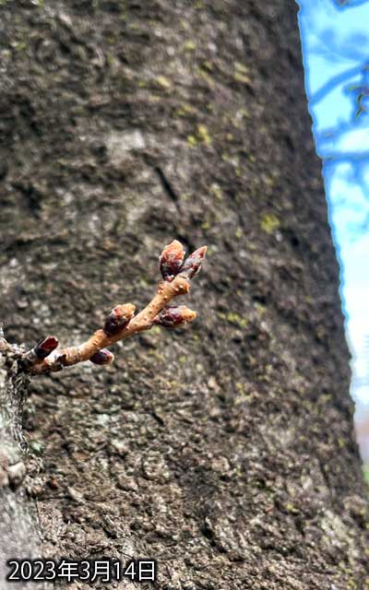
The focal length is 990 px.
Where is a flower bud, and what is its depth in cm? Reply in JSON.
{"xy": [172, 260], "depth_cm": 18.2}
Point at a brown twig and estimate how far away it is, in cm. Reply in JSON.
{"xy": [125, 317], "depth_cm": 17.7}
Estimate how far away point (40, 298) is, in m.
0.237
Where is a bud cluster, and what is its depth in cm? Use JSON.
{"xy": [177, 261], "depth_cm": 18.2}
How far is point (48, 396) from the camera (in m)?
0.224
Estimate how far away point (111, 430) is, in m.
0.221
